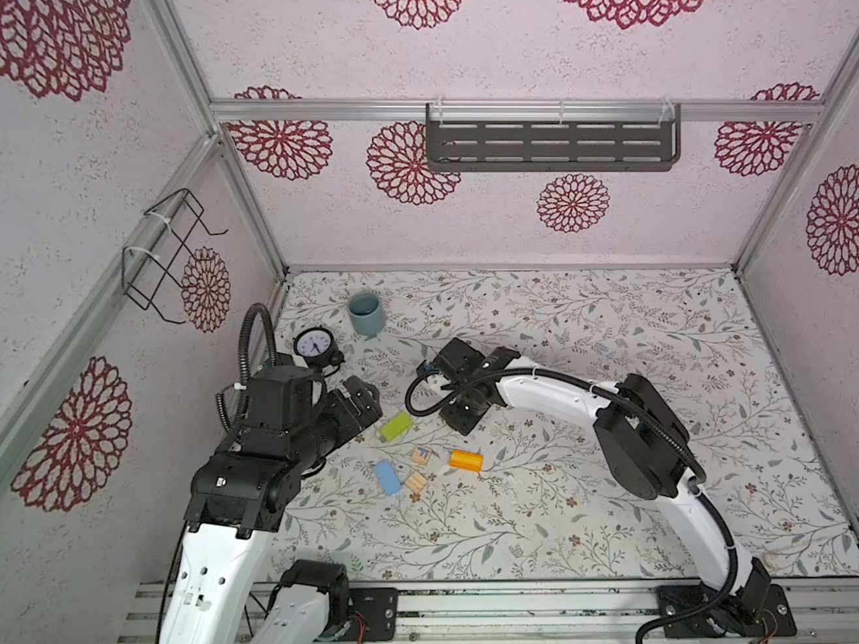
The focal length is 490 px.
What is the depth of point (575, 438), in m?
0.951
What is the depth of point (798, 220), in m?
1.078
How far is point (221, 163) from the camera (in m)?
1.012
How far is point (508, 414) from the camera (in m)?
0.982
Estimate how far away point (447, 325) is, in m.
1.129
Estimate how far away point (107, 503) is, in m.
0.722
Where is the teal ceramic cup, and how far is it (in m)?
(368, 314), 1.056 m
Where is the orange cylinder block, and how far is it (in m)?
(472, 462), 0.904 m
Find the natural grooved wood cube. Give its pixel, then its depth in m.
(416, 481), 0.879 m
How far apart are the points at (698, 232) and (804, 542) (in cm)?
71.2
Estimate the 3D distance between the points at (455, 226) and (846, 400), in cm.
89.7
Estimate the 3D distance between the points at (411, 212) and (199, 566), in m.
0.868
